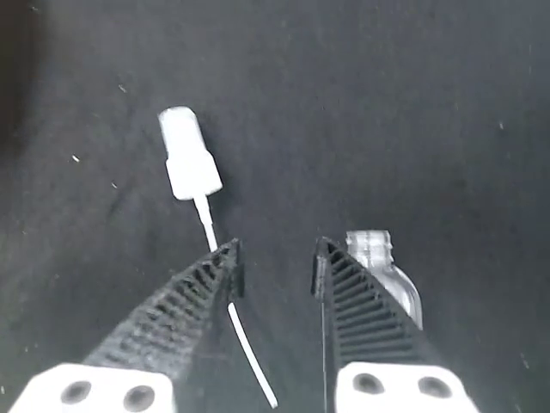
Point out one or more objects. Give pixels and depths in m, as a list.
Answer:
- bottle (378, 259): 0.164 m

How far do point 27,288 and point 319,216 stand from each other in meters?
0.157

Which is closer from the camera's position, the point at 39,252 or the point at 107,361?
the point at 107,361

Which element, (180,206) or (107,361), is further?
(180,206)

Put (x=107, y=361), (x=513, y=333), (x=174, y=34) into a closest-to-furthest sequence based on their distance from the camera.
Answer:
1. (x=107, y=361)
2. (x=513, y=333)
3. (x=174, y=34)

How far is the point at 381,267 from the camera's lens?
0.163 meters

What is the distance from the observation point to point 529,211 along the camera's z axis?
19.1cm

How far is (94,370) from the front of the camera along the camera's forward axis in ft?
0.255

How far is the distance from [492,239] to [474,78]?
0.082 metres

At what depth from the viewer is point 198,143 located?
0.192 metres

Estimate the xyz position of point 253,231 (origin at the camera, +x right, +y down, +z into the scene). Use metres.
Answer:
(-0.008, 0.015, 0.199)

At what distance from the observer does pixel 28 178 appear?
21.0 cm

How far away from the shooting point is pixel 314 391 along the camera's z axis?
19.0cm

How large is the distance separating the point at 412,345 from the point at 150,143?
166mm

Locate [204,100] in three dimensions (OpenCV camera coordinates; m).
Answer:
(-0.035, -0.054, 0.208)

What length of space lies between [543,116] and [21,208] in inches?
10.78

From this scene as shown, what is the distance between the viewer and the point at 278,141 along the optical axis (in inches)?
7.98

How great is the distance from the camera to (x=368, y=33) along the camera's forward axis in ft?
0.674
